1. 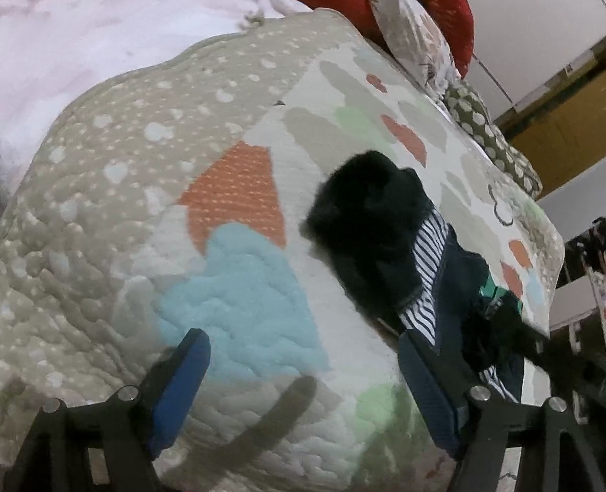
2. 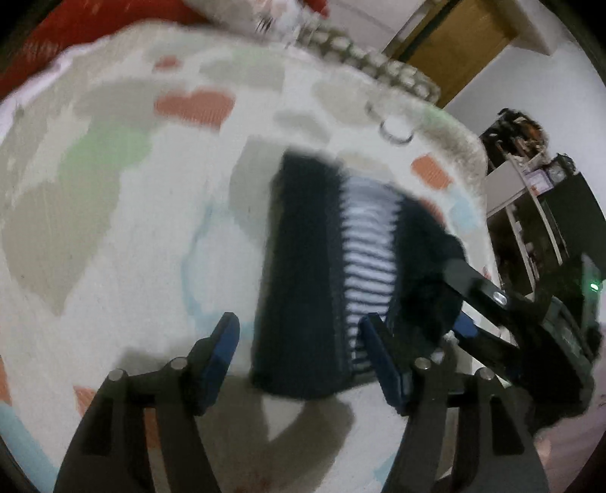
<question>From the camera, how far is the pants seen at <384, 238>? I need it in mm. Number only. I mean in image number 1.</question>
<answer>186</answer>
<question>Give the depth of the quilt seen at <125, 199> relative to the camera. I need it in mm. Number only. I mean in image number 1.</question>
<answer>125</answer>
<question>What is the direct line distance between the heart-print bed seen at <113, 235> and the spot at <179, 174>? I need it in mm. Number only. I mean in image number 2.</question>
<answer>68</answer>
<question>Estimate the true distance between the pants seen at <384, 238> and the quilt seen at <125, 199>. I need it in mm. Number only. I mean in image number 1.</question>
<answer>153</answer>
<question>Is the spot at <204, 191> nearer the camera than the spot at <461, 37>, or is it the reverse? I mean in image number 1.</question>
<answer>spot at <204, 191></answer>
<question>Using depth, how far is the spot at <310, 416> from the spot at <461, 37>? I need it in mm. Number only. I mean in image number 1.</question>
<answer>1075</answer>
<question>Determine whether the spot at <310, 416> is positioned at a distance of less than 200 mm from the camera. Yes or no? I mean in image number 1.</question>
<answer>yes</answer>
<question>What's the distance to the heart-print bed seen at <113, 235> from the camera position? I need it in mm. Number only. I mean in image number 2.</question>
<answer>115</answer>
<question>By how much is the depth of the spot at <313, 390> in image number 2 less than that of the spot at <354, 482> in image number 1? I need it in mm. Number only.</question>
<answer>55</answer>
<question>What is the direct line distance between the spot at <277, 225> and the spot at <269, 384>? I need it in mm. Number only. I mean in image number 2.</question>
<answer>108</answer>
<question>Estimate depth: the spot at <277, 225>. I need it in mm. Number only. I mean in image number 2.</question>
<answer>169</answer>
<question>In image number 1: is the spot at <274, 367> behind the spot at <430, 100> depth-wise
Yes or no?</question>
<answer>no</answer>
